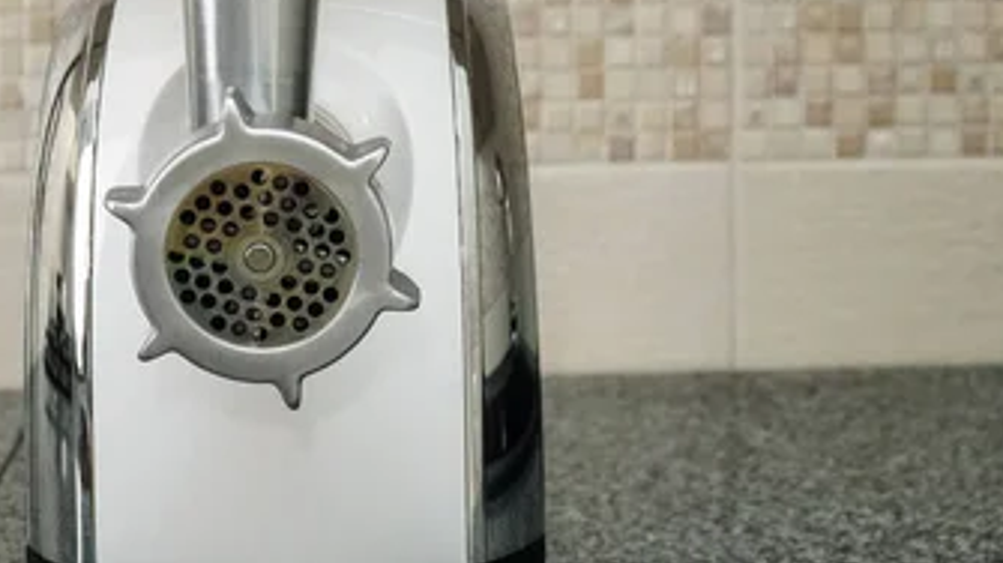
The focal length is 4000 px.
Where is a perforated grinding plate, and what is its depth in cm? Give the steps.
Pixel: (261, 256)
Endpoints: (166, 238), (354, 271)
Size in the image = √((354 − 166)² + (271 − 238)²) = 191 px
True size ≈ 5.2 cm
Distance from the camera = focal length × true size / size in the image = 4000 × 5.2 / 191 = 108.9 cm
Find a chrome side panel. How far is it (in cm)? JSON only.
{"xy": [495, 265], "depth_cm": 112.7}
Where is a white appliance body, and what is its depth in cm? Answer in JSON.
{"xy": [357, 411], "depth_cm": 110.4}
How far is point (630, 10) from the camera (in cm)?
143.7
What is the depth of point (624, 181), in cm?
144.3
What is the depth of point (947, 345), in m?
1.464
